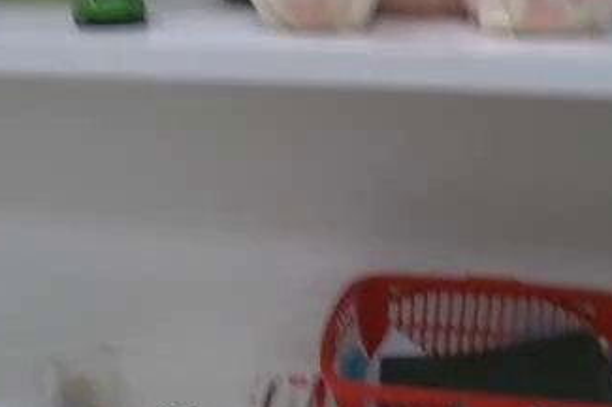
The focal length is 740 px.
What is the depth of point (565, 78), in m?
0.33
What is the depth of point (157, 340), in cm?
72.4
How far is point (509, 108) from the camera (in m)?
0.57
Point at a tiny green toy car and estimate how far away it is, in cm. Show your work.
Location: (104, 0)
Opposite edges: (76, 2), (144, 2)
Apparent span = 144 − 76 = 68 px
Real span ≈ 3.5 cm
Distance from the camera = focal length × real span ÷ apparent span = 740 × 3.5 ÷ 68 = 38.1 cm
